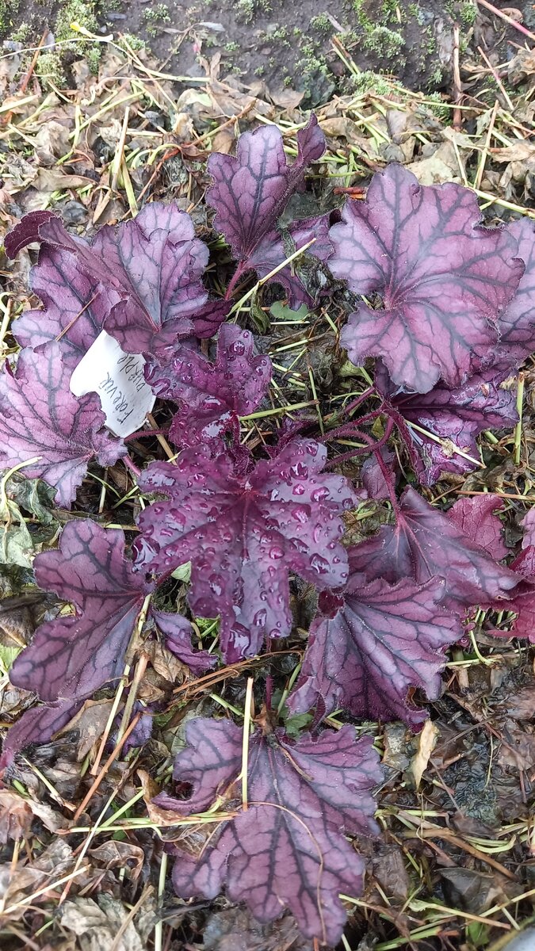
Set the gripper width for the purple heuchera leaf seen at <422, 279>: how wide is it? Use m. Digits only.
0.088
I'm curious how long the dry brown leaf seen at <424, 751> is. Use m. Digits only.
0.028
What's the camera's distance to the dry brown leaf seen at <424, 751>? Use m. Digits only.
0.359
